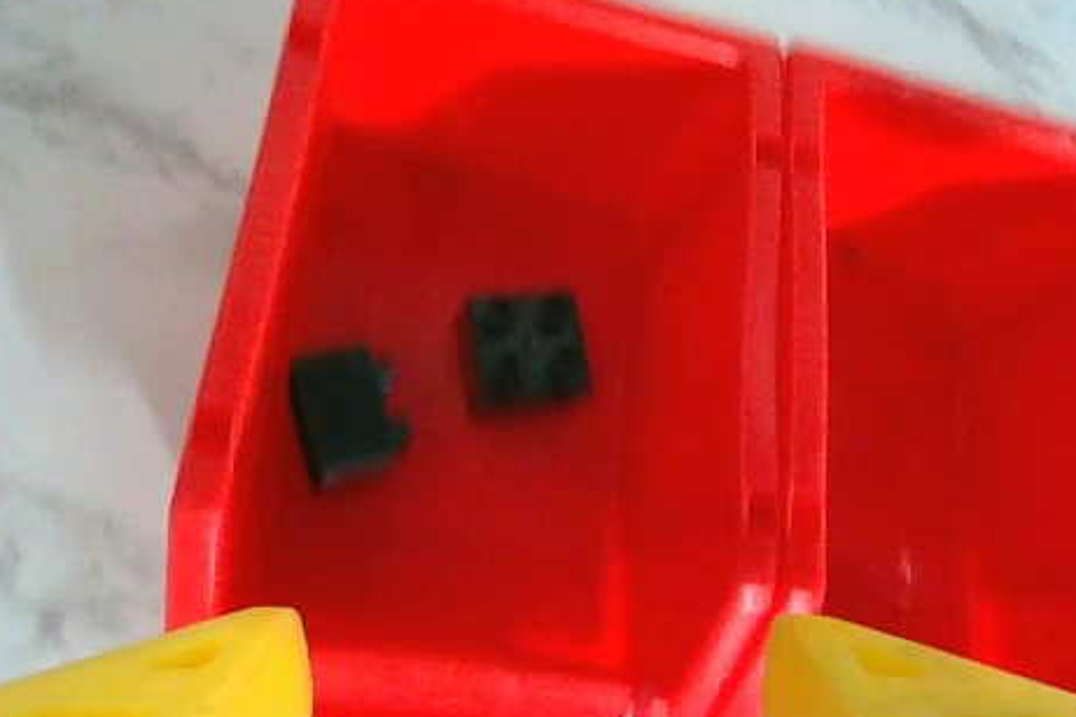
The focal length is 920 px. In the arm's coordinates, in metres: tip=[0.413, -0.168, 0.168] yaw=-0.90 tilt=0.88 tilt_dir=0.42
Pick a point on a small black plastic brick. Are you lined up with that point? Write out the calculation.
Small black plastic brick: pixel (337, 388)
Going straight down, the gripper lands at: (392, 669)
Error right in the image ≈ -0.015 m
Error up in the image ≈ 0.066 m
Image right, in the arm's axes = (cos(yaw), sin(yaw)) = (cos(-0.90), sin(-0.90)) = (0.622, -0.783)
Image up, in the arm's axes = (-sin(yaw), cos(yaw)) = (0.783, 0.622)
Move = error right * image right + error up * image up = -0.015 * (0.622, -0.783) + 0.066 * (0.783, 0.622) = (0.042, 0.053) m
Goal = tip + move = (0.413, -0.168) + (0.042, 0.053) = (0.455, -0.115) m
Length of the move = sqrt(0.042^2 + 0.053^2) = 0.068 m
Lined up (within 0.02 m)? 0.068 >= 0.02, so no
